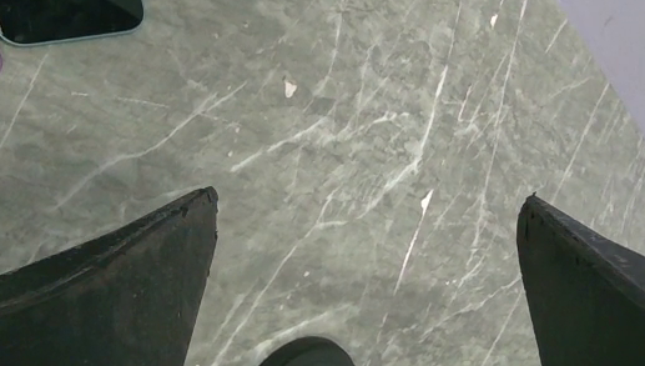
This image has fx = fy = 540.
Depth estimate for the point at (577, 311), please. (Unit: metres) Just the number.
0.098
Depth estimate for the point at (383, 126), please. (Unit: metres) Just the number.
0.435
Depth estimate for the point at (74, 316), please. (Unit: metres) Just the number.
0.089
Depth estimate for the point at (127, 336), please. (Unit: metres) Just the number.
0.107
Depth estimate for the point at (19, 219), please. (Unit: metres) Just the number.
0.289
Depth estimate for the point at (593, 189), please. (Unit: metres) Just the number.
0.697
